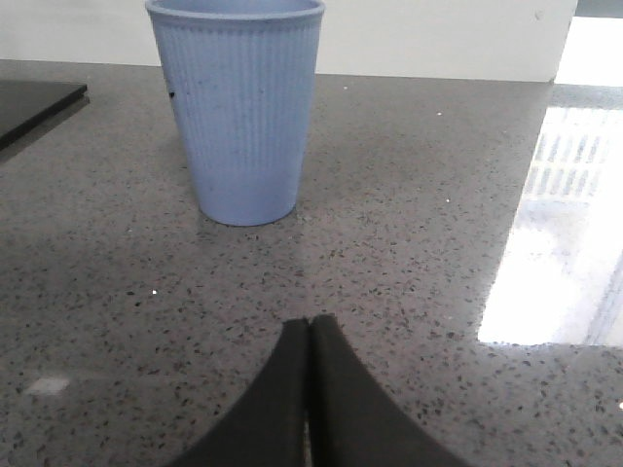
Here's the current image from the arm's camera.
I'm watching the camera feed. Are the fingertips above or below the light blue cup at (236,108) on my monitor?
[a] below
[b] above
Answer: a
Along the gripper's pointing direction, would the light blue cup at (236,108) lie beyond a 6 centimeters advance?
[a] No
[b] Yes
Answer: b
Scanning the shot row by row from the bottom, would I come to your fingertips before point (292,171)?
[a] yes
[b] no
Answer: a
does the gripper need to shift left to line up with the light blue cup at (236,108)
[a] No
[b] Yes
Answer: b
